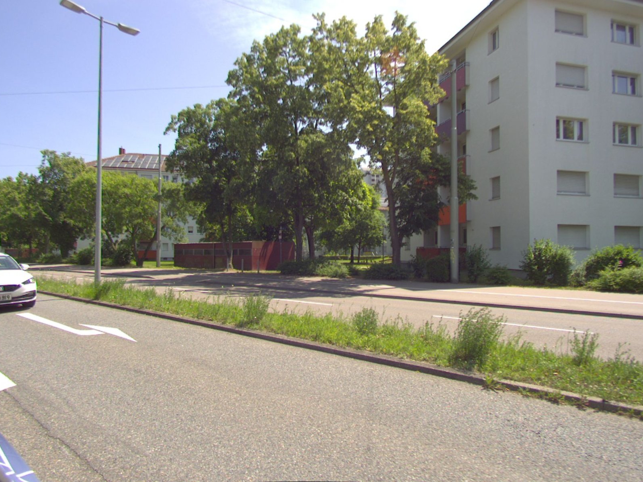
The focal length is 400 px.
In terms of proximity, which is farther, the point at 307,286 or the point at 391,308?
the point at 307,286

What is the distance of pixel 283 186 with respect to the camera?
65.4 ft

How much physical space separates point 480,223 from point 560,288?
8.65m

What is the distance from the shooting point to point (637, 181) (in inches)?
859

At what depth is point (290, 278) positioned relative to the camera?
22.8 m

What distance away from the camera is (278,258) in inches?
1295

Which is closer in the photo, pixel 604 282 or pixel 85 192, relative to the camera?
pixel 604 282

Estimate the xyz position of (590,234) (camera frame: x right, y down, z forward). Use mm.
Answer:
(13629, -330, 20683)

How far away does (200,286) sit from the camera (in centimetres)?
2009

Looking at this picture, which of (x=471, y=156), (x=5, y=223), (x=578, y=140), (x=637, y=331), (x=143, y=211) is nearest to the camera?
(x=637, y=331)

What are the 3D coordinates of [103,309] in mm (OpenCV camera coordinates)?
(-5567, 1702, 10083)

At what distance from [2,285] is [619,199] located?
2632 centimetres

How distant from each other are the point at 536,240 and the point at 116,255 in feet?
117

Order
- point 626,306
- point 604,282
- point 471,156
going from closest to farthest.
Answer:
point 626,306 → point 604,282 → point 471,156

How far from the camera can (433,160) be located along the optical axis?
19.4 meters

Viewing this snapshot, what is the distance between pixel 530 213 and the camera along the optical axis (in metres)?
19.7

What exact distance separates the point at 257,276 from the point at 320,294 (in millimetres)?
10820

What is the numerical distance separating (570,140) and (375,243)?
29.5 meters

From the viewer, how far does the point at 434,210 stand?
19709mm

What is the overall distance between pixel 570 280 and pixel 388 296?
744 cm

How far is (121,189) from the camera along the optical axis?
37.4m

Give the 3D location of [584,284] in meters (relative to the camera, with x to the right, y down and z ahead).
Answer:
(9.87, 1.58, 15.36)

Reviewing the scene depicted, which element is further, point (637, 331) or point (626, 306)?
point (626, 306)
